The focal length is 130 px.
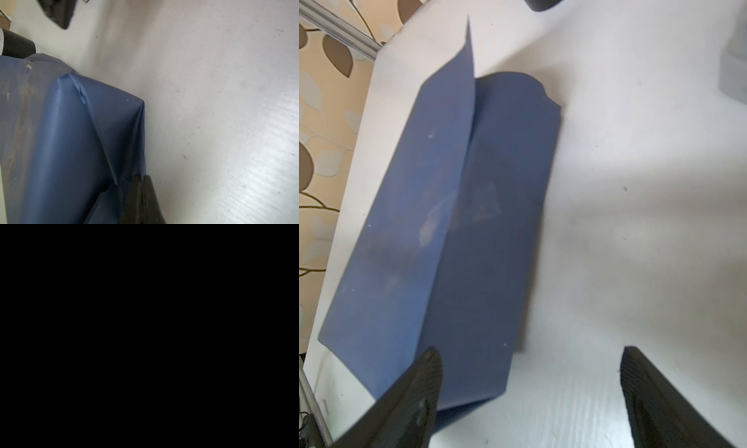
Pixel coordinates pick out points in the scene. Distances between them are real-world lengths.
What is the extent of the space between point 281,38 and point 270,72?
1.08 inches

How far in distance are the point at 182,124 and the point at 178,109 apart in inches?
0.66

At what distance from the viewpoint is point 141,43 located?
165mm

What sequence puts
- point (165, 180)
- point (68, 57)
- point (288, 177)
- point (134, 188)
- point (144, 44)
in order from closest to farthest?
point (134, 188) → point (288, 177) → point (165, 180) → point (144, 44) → point (68, 57)

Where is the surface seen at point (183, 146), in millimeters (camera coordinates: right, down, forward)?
(36, 35, 138)

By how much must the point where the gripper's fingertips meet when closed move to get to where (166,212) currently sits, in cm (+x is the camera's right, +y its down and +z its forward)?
(2.5, 5.4, 4.7)

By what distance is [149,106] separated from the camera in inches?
6.07

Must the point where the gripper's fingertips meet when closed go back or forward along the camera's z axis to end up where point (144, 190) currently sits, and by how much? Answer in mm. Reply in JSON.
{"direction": "back", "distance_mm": 18}

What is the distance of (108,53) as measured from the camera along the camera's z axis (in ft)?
0.610

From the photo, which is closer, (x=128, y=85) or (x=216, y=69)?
(x=216, y=69)

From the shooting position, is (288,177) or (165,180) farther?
(165,180)

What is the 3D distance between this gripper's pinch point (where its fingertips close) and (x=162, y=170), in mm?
56

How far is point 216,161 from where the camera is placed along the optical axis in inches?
4.92

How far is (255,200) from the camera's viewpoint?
113mm

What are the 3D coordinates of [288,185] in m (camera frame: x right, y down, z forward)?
(0.110, 0.054, 0.105)

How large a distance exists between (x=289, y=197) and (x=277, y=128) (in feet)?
0.167

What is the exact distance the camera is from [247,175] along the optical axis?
0.115m

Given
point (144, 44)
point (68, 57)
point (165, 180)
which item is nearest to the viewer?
point (165, 180)

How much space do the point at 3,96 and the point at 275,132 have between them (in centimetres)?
32.1

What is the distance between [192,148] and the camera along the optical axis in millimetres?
134

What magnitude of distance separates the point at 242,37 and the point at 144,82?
0.106m

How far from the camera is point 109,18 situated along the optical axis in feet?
0.623

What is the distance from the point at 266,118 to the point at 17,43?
0.405m

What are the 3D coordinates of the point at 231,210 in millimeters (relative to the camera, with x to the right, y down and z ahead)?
(75, 84, 119)

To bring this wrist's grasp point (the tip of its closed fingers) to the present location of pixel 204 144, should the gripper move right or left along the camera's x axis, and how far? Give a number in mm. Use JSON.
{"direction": "right", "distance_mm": 62}

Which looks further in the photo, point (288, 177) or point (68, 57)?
point (68, 57)

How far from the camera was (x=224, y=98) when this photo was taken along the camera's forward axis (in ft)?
0.410
